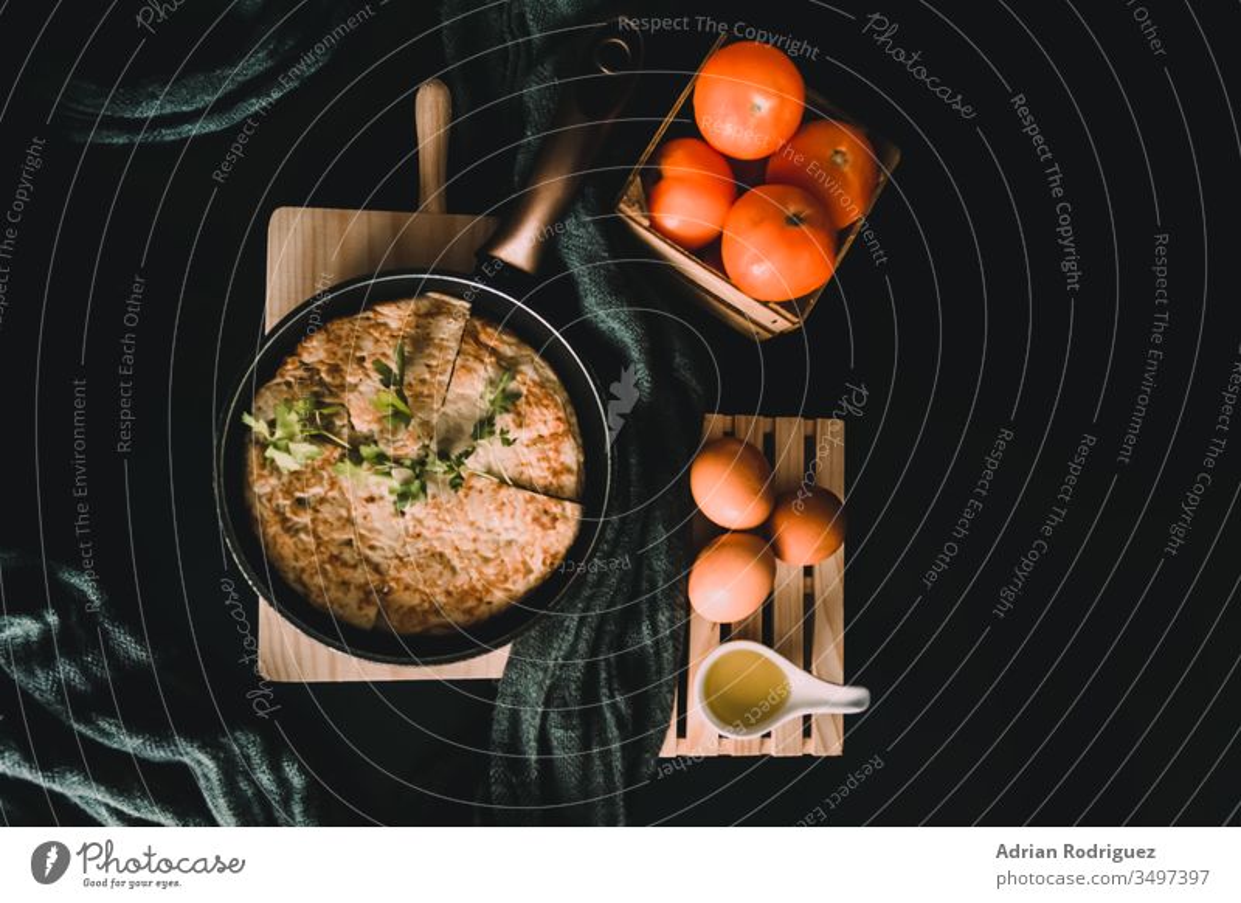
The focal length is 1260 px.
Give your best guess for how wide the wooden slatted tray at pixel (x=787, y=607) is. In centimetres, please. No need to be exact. Around 10 cm
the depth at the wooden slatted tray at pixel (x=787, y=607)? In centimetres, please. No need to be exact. Around 85 cm
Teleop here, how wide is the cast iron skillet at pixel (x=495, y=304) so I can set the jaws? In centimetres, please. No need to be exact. Around 21 cm
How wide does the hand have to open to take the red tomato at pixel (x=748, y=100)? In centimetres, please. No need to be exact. Around 7 cm
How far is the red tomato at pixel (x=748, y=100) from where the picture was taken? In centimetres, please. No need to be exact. Around 77 cm
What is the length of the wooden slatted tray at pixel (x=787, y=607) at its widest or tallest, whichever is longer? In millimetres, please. Around 231 mm
